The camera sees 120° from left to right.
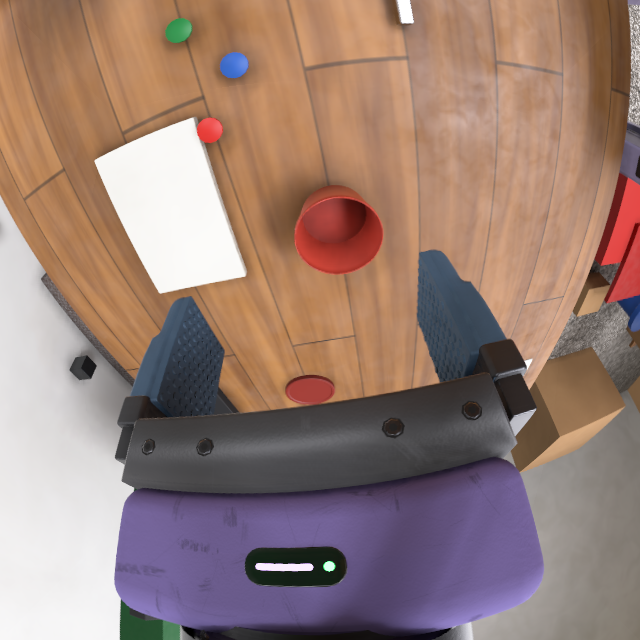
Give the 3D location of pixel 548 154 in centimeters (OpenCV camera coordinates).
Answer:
(28.3, -20.5, 26.4)

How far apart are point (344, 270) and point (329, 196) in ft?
0.285

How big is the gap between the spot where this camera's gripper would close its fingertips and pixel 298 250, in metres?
0.183

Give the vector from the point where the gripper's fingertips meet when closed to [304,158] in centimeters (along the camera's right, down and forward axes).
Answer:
(-1.1, -15.9, 15.1)

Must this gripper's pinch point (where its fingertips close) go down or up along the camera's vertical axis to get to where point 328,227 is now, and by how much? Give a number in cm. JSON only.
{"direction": "up", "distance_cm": 10.0}

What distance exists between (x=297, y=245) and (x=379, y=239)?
8.4 cm

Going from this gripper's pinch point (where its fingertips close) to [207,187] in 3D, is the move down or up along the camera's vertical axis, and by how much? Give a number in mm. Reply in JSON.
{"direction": "up", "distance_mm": 133}

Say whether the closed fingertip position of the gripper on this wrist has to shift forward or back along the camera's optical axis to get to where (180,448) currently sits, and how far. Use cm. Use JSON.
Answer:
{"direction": "back", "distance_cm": 6.7}

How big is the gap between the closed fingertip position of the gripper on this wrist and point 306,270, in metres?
0.258

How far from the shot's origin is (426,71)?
21.5cm

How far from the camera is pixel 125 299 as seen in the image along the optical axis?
0.394m

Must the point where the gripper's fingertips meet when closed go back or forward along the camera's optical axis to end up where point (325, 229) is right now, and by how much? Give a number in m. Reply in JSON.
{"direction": "forward", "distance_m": 0.210}

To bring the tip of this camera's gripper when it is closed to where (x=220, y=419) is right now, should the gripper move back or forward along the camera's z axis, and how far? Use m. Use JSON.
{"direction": "back", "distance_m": 0.062}

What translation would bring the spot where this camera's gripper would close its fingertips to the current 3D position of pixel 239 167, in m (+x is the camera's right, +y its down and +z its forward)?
(-0.079, -0.153, 0.152)

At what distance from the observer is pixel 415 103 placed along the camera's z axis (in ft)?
0.789

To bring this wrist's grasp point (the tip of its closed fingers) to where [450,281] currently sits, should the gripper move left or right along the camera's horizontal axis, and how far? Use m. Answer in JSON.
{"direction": "right", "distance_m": 0.049}

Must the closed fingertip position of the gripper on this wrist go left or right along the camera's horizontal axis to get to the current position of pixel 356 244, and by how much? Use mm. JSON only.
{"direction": "right", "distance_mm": 46}

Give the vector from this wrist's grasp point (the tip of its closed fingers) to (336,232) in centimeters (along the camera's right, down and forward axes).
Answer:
(2.4, -9.6, 21.3)

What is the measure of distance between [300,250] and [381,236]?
0.274 ft

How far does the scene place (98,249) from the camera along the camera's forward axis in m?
0.330
